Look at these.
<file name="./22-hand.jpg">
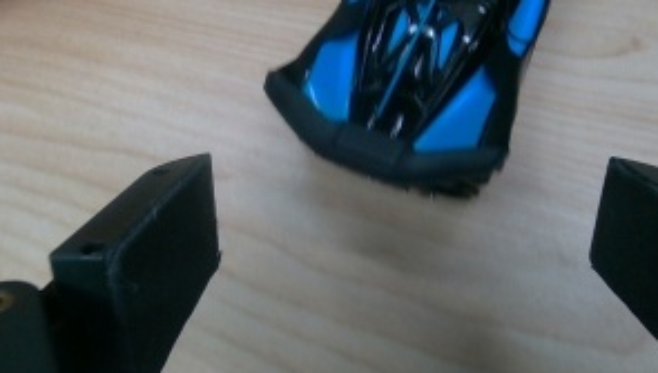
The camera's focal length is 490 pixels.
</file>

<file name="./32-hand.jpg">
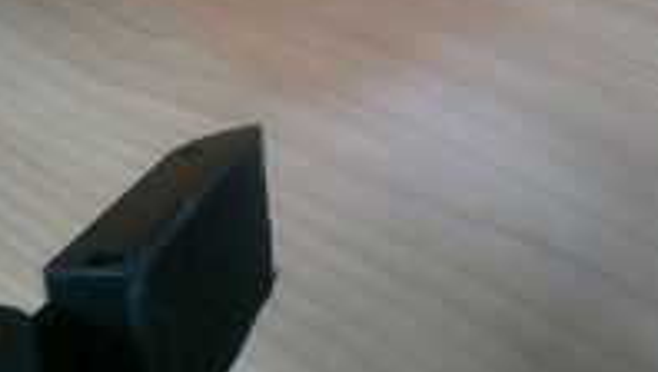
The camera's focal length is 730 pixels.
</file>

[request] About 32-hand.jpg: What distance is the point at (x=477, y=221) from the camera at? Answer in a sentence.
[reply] Seen from the camera, the point at (x=477, y=221) lies at a depth of 176 mm.
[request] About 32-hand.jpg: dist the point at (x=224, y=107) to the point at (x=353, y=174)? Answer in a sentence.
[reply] The point at (x=224, y=107) and the point at (x=353, y=174) sit about 43 mm from each other.
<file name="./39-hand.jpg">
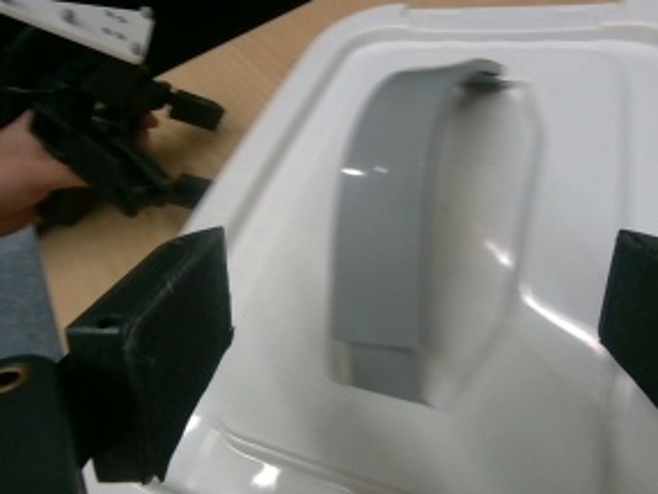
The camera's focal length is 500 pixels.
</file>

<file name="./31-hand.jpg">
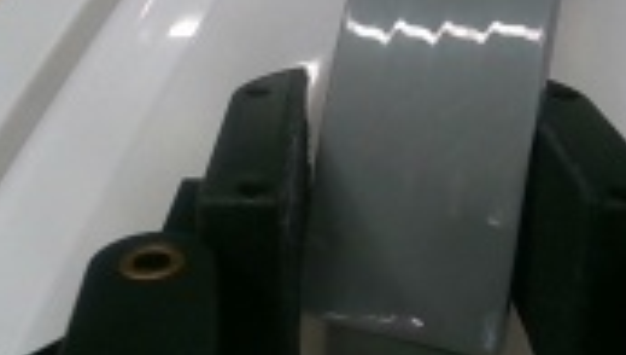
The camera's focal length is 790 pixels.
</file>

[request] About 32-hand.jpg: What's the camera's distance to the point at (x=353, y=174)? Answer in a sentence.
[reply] The camera's distance to the point at (x=353, y=174) comes out to 188 mm.
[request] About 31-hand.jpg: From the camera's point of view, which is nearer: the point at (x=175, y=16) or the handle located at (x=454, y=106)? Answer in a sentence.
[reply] For the point at (x=175, y=16) versus the handle located at (x=454, y=106), closer to the camera is the handle located at (x=454, y=106).
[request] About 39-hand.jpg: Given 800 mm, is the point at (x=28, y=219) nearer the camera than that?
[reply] Yep.
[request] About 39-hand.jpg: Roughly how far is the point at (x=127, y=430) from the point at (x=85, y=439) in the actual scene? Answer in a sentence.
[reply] The Euclidean distance from the point at (x=127, y=430) to the point at (x=85, y=439) measures 6 mm.
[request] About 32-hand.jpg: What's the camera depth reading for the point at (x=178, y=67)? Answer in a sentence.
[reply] Seen from the camera, the point at (x=178, y=67) lies at a depth of 215 mm.
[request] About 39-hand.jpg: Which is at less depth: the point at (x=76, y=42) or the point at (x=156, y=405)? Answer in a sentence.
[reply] The nearer to the camera, of the point at (x=76, y=42) and the point at (x=156, y=405), is the point at (x=156, y=405).
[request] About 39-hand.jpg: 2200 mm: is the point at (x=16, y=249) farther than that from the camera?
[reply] Nope.
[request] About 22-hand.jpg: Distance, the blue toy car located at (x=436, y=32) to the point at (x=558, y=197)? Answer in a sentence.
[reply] The distance separating the blue toy car located at (x=436, y=32) and the point at (x=558, y=197) is roughly 63 mm.
